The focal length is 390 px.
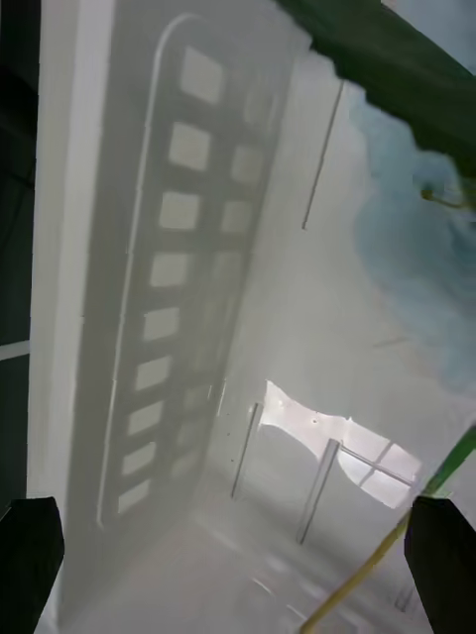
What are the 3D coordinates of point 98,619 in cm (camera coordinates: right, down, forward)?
(-7.4, 16.3, 20.6)

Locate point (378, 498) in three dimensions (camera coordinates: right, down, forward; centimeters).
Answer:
(7.7, 9.8, 20.8)

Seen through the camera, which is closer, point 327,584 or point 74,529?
point 74,529

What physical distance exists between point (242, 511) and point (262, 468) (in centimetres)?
3.6

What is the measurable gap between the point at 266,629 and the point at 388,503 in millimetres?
98

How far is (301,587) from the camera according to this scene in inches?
8.92

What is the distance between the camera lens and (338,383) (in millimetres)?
208

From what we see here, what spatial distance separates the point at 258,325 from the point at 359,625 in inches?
6.90

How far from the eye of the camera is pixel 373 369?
0.196 metres

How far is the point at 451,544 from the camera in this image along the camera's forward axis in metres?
0.080

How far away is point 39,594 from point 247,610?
0.175 m

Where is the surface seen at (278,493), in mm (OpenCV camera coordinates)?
(26, 110, 241)

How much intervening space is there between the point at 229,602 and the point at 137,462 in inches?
4.04

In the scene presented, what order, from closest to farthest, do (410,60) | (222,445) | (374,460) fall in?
(410,60) → (374,460) → (222,445)

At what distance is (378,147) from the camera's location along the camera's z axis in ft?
0.600

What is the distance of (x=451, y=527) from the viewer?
8.4cm

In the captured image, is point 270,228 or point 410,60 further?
point 270,228

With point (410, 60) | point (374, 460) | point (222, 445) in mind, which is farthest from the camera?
point (222, 445)

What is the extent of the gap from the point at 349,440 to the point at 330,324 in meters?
0.065

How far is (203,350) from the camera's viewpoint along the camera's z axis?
0.219 m

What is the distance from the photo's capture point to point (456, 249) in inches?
6.77

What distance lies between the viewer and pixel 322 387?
0.703 feet
